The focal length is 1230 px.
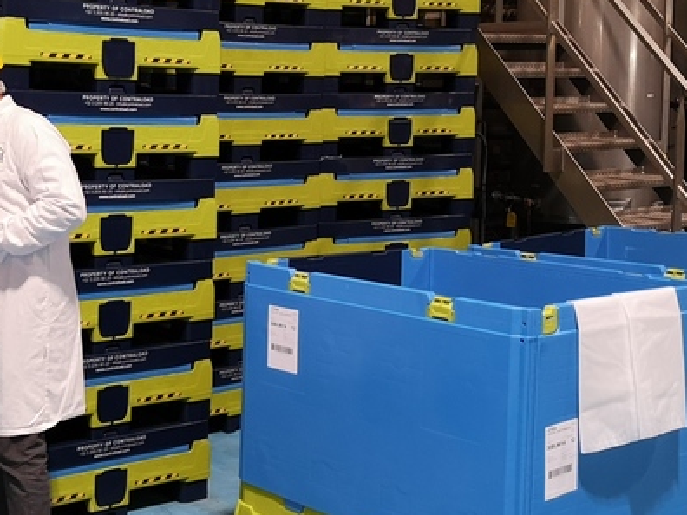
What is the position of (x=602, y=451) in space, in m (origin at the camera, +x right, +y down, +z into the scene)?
(0.79, 0.60, 3.91)

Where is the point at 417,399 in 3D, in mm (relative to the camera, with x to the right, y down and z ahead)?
(224, 441, 3889)

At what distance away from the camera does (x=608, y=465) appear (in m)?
3.95

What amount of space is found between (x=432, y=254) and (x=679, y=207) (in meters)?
3.15

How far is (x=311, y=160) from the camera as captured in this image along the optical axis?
6961mm

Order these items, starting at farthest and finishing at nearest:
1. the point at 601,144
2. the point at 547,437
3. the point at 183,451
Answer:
the point at 601,144 → the point at 183,451 → the point at 547,437

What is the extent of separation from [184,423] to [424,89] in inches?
121

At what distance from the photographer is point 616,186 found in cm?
788

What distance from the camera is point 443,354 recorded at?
3799mm

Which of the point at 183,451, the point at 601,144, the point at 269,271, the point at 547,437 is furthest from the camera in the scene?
the point at 601,144

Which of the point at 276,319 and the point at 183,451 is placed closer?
the point at 276,319

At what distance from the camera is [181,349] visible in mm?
5361

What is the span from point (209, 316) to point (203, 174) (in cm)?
64

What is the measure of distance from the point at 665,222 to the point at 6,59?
196 inches

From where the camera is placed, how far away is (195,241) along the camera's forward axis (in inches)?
214

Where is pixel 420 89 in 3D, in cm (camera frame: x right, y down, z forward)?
(47, -103, 758)

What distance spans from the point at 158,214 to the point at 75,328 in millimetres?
1108

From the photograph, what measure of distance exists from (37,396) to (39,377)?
0.21 feet

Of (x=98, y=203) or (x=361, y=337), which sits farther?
(x=98, y=203)

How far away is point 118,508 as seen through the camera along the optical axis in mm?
5172

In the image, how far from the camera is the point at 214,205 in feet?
17.9

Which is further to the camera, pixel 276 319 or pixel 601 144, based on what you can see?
pixel 601 144

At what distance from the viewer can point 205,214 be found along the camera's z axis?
544 centimetres
